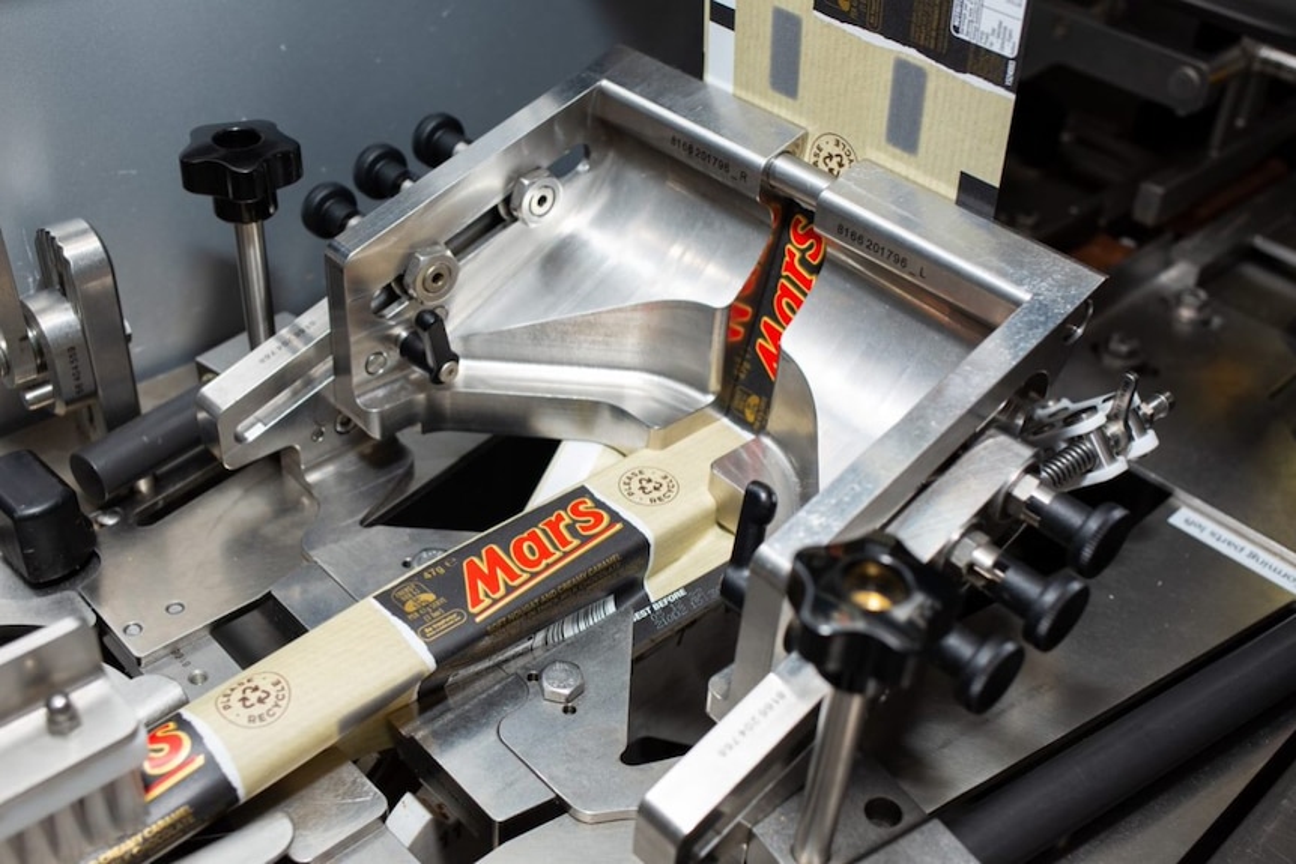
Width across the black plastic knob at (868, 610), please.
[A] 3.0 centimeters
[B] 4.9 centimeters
B
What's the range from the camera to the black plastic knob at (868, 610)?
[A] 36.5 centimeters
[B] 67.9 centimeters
B
